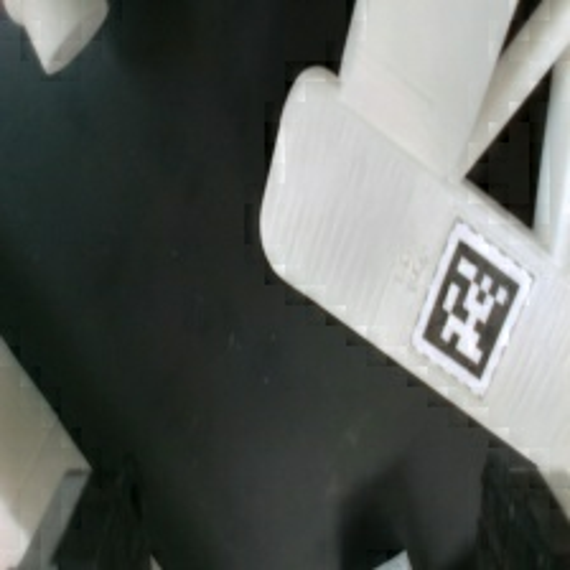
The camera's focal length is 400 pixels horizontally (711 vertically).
i need the depth for pixel [237, 309]
Roughly is fine.

approx. 0.15m

How far from the camera would you say pixel [329, 184] is? Roughly is fine.

approx. 0.11m

depth of pixel [159, 390]
Roughly is fine.

approx. 0.16m

Pick the nearer of pixel [398, 370] and pixel [306, 47].

pixel [306, 47]

How far from the camera would you say pixel [243, 235] is? Roughly is fine.

approx. 0.14m

